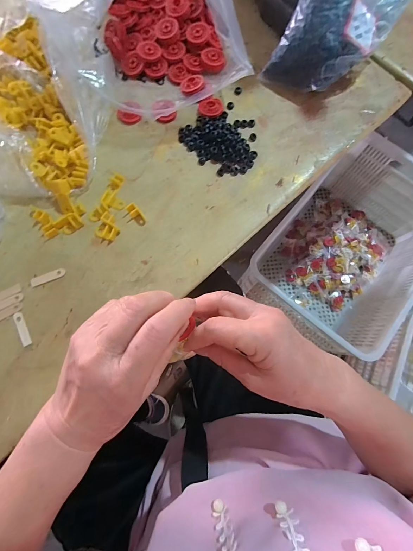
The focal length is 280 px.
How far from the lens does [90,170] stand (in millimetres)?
343

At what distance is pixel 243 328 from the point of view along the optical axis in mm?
215

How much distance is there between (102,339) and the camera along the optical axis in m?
0.19

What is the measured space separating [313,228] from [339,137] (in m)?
0.77

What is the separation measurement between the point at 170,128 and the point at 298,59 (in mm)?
186

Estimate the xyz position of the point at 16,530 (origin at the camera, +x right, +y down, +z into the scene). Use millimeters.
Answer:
(-135, 180, 198)

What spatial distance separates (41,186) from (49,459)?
0.28m

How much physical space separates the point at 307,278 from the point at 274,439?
0.79 m

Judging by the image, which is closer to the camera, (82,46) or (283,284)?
(82,46)

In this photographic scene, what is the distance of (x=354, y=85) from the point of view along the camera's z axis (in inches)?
15.56

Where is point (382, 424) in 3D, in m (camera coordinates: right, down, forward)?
(0.152, 0.128, 0.241)

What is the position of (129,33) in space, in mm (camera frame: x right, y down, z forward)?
(-108, -342, 395)

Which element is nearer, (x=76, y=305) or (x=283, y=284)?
(x=76, y=305)

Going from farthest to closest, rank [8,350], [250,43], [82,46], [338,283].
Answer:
[338,283]
[250,43]
[82,46]
[8,350]

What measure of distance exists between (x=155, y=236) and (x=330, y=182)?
1.04m

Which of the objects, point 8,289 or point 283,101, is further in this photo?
point 283,101

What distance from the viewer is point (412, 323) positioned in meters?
0.75

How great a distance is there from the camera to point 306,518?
8.96 inches

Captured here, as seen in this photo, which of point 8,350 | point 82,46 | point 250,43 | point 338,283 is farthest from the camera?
point 338,283

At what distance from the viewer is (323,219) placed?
112.0 centimetres

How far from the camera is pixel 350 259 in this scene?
41.29 inches

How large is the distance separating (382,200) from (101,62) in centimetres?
104.7

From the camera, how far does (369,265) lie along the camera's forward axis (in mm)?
1060
